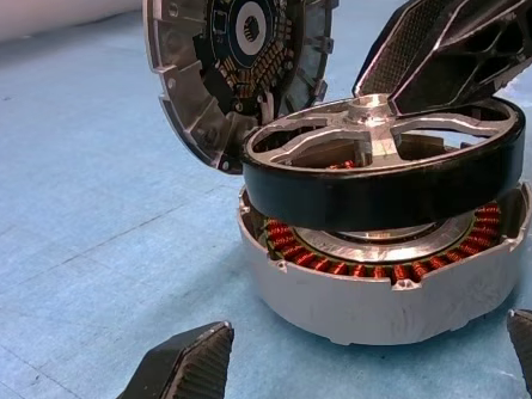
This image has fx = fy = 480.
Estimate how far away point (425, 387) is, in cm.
13.0
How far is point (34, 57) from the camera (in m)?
0.444
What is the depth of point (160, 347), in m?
0.087
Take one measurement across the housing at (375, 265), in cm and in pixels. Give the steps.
Actual size ~ 7.7 cm
Endpoints: (249, 267), (522, 263)
Size in the image = sqrt((522 - 249)**2 + (267 - 263)**2) = 273 px
